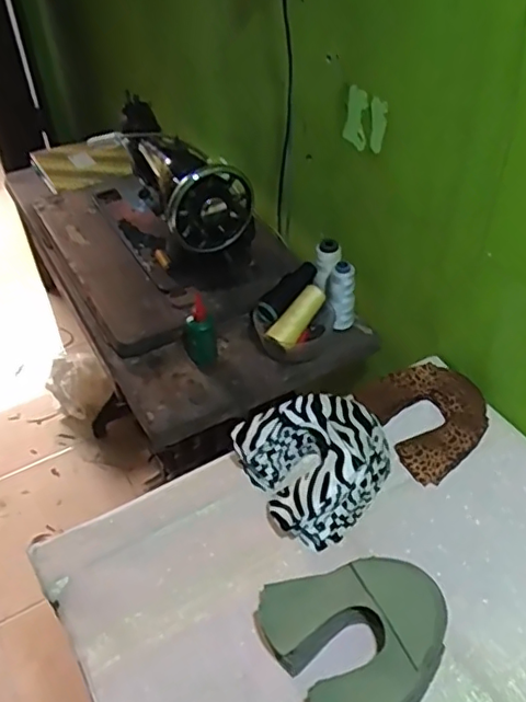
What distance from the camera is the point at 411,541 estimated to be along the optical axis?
29.09 inches

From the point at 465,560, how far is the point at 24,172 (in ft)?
3.857

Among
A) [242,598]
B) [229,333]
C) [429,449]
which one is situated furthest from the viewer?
[229,333]

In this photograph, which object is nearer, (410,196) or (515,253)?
(515,253)

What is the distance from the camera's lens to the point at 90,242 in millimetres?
1194

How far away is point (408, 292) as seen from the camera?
0.971 meters

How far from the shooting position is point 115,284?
105.5 cm

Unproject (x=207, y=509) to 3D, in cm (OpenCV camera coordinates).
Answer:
(-6.7, 19.4, 77.2)

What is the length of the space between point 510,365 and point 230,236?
462 millimetres

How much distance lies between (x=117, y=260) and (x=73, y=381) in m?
0.787

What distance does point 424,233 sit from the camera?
90.4cm

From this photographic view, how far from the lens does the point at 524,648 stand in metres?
0.641

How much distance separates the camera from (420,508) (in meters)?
0.774

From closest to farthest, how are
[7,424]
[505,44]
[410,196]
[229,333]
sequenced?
[505,44] → [410,196] → [229,333] → [7,424]

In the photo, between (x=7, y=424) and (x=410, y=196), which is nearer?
(x=410, y=196)

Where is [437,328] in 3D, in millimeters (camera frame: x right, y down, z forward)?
(257, -34, 931)

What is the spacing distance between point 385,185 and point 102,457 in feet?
3.949

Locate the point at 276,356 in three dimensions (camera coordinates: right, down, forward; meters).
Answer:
(0.021, 0.008, 0.955)

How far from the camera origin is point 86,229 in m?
1.229

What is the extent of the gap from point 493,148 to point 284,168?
0.445m

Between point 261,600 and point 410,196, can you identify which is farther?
point 410,196

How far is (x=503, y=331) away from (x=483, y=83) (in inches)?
11.73

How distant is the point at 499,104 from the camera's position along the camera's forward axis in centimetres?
67.4
